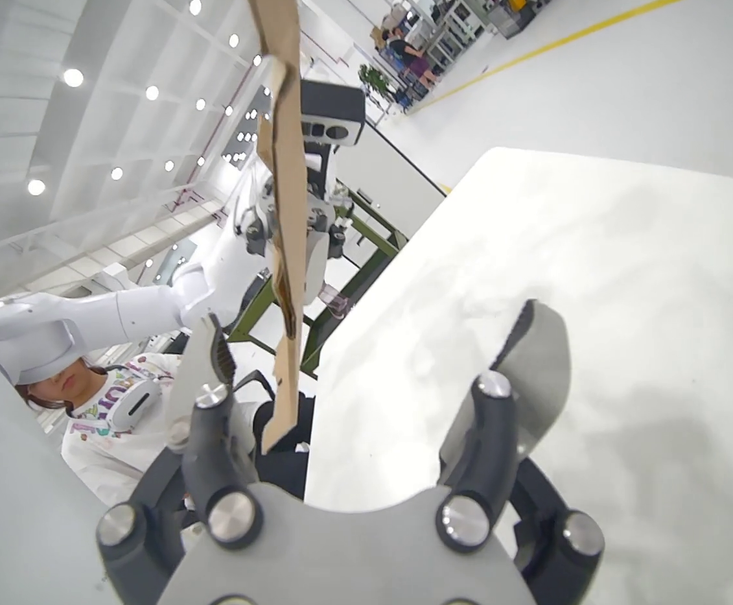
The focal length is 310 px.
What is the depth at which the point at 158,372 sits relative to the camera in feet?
3.13

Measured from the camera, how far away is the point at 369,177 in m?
1.62

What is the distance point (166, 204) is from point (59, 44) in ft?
11.41

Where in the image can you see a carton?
(284,189)

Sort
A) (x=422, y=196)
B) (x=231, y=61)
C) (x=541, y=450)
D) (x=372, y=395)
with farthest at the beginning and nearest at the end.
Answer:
(x=231, y=61), (x=422, y=196), (x=372, y=395), (x=541, y=450)

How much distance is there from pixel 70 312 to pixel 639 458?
696mm

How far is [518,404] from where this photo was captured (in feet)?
0.26

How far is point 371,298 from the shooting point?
0.69 metres

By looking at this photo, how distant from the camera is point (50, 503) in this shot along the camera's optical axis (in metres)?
0.33

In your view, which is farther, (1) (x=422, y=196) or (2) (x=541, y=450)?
(1) (x=422, y=196)

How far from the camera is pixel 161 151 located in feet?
18.89

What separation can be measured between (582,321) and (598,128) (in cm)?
141.9

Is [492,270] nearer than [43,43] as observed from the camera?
Yes

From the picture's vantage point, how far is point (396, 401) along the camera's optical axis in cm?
40.7

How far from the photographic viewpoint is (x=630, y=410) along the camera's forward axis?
187 millimetres

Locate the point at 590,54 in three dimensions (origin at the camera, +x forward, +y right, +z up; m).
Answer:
(1.538, 1.201, 1.334)

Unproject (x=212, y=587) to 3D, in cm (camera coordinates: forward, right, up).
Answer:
(4.7, -2.6, -4.8)

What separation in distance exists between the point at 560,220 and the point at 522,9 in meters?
3.55
